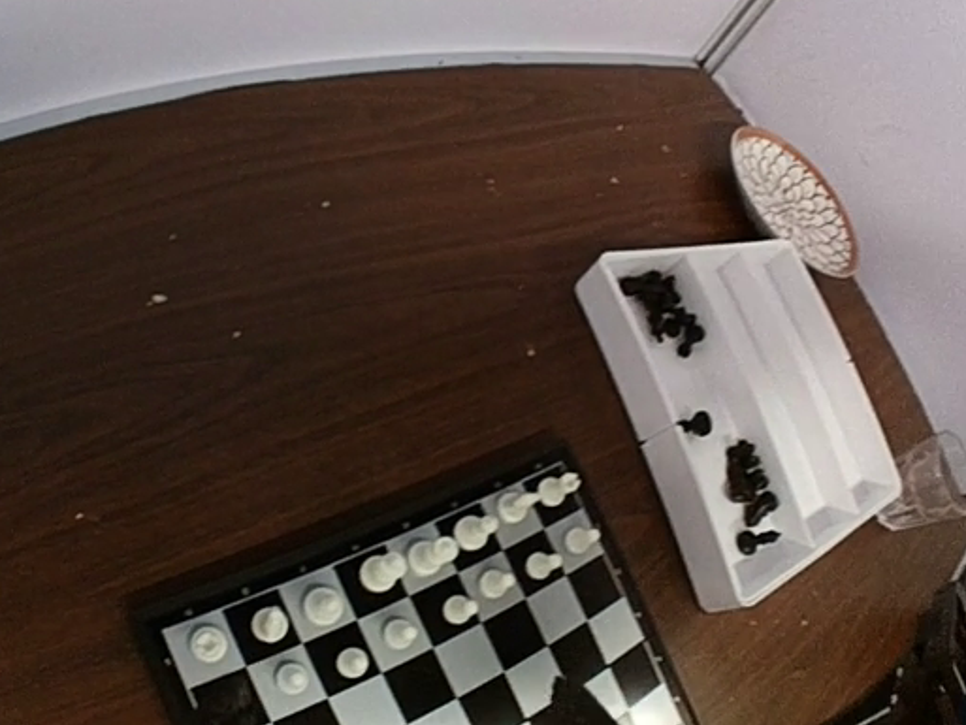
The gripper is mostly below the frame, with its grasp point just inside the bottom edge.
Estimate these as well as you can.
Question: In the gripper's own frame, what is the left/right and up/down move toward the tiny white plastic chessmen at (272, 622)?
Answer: left by 0.063 m / down by 0.145 m

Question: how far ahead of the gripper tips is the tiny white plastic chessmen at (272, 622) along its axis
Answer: 0.157 m

